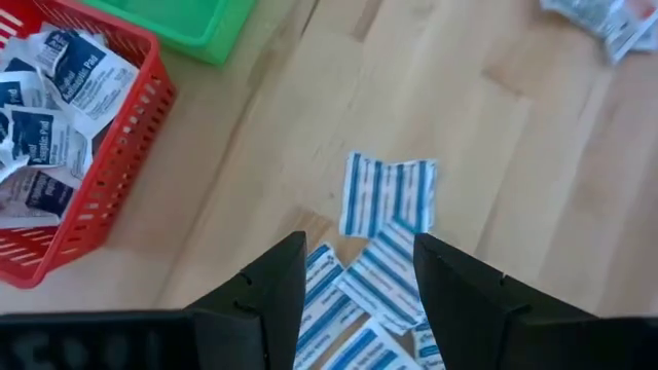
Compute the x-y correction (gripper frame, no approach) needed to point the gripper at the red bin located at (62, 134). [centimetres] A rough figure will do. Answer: 16 cm left, then 2 cm up
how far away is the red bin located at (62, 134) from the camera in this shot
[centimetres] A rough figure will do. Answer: Approximately 19 cm
